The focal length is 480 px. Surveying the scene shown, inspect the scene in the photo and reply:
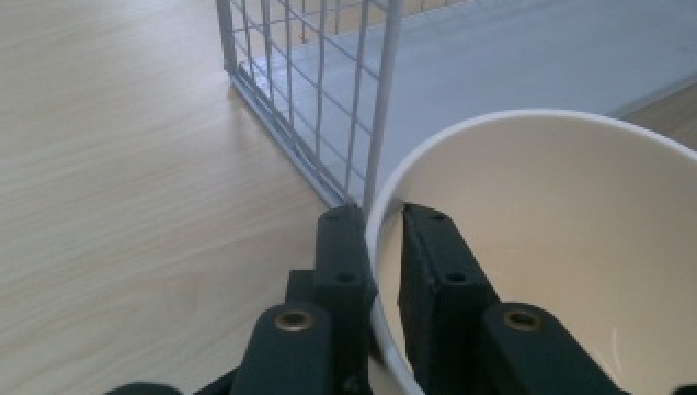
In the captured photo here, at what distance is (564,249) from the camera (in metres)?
0.183

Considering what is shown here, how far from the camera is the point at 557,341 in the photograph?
6.6 centimetres

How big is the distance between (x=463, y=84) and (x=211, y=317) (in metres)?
0.209

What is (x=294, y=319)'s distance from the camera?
0.071 m

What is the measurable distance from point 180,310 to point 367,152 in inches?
4.83

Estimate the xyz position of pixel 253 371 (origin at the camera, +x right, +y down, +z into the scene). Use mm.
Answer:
(-12, 22, 59)

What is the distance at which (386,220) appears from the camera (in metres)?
0.122

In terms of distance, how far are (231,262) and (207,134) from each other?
9.4 cm

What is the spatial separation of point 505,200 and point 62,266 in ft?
0.637

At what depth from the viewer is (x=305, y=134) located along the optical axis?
263mm

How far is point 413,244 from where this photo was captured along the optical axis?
9.5 centimetres

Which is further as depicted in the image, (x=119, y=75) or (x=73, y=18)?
(x=73, y=18)

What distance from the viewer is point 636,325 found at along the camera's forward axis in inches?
6.72

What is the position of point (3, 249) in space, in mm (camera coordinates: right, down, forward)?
(-161, 24, 215)

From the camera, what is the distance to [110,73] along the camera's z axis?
1.030 ft

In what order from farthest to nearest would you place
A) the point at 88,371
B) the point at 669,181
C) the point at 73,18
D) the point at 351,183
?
1. the point at 73,18
2. the point at 351,183
3. the point at 88,371
4. the point at 669,181

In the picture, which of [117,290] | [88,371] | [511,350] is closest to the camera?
[511,350]

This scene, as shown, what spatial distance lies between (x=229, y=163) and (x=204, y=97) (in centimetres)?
6.4

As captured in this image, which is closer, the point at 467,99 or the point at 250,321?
the point at 250,321

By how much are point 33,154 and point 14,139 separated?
0.020m

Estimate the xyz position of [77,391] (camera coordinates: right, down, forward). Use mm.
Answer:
(-104, 74, 175)

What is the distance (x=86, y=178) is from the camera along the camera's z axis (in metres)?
0.249

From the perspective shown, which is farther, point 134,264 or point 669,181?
point 134,264
